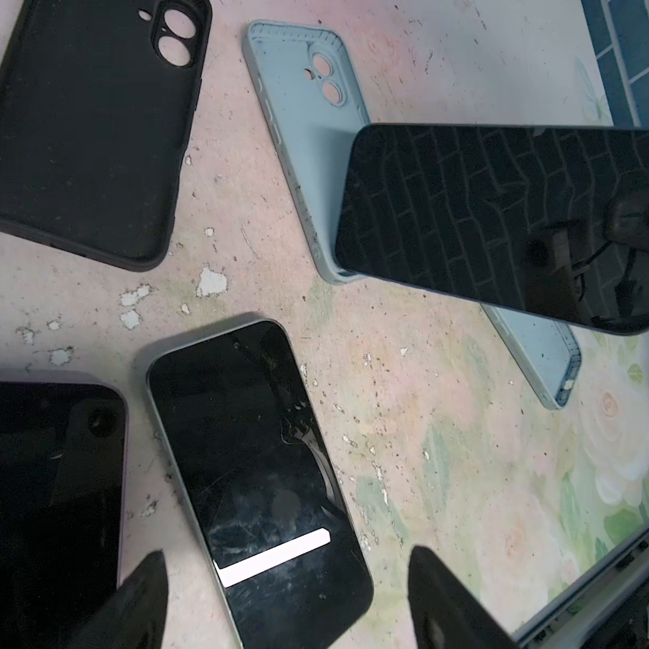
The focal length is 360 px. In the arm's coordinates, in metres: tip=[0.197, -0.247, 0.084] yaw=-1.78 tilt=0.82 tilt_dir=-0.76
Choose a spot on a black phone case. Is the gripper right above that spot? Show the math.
Black phone case: at (82, 138)
Going straight down, the gripper lands at: (201, 517)
Gap right in the picture ≈ -0.058 m
Gap up in the picture ≈ 0.149 m
Picture right, in the arm's axes = (cos(yaw), sin(yaw)) = (cos(-1.78), sin(-1.78)) = (-0.208, -0.978)
Picture up, in the arm's axes = (-sin(yaw), cos(yaw)) = (0.978, -0.208)
Move = gap right × picture right + gap up × picture up = -0.058 × (-0.208, -0.978) + 0.149 × (0.978, -0.208) = (0.158, 0.026) m
Target = tip + move = (0.197, -0.247) + (0.158, 0.026) = (0.355, -0.221) m
Distance to move = √(0.158² + 0.026²) = 0.160 m
Lined up (within 0.02 m)? 0.160 ≥ 0.02, so no
